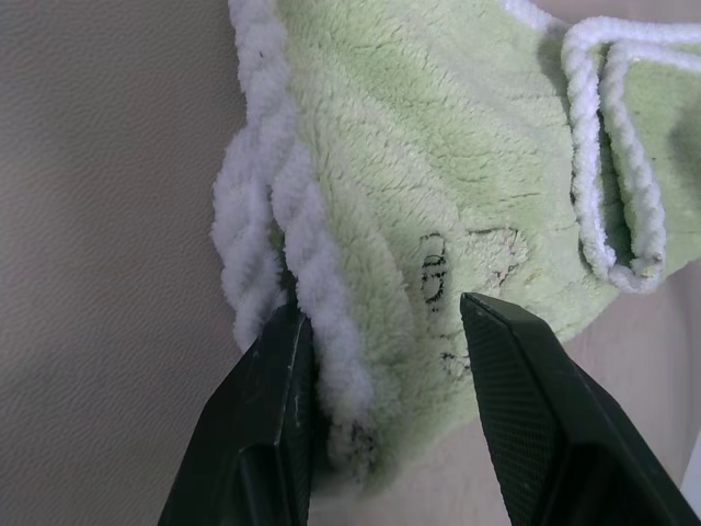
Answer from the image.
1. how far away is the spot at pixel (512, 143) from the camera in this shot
12.8 cm.
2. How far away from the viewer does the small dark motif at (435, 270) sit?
10.5 cm.
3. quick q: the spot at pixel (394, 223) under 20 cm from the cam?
Yep.
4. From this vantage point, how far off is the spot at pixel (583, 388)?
6.6 cm.
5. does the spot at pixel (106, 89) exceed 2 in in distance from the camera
Yep.
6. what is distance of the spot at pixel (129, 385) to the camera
8.5 cm.
